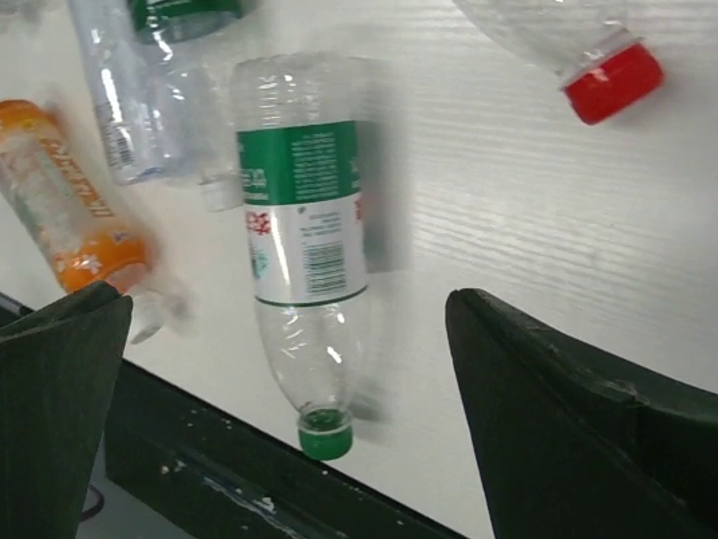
If this photo were rotated 90 degrees counterclockwise, would the red cap at column 627, row 75 be below or above the orange bottle at column 87, row 237?
=> above
Viewed from the camera, which direction does the red cap at column 627, row 75 move if it trades places with the orange bottle at column 87, row 237: left or right?
=> left
